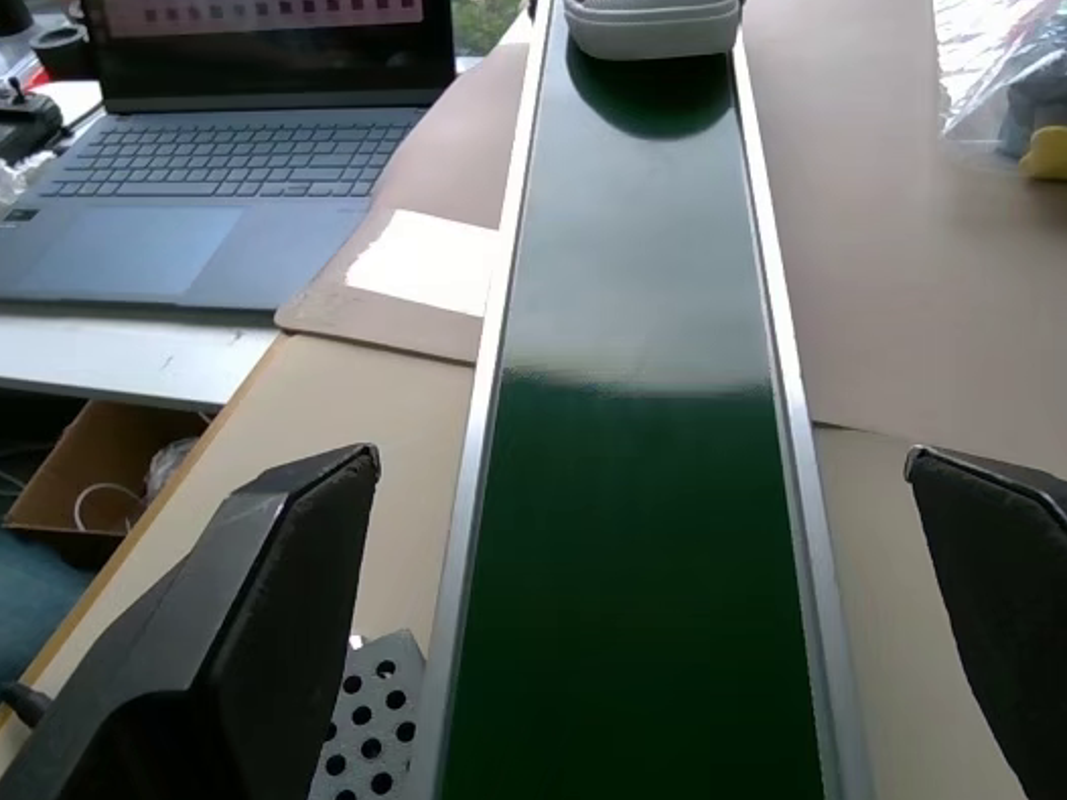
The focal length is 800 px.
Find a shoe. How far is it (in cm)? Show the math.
Pixel: (642, 1)
Opposite edges: (564, 3), (739, 3)
Size in the image = 739 - 564 = 175 px
Physical size ≈ 7.7 cm
Depth = focal length · physical size / size in the image = 800 · 7.7 / 175 = 35.2 cm
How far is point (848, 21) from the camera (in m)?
0.496
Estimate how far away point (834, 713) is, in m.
0.163
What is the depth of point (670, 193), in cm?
28.6
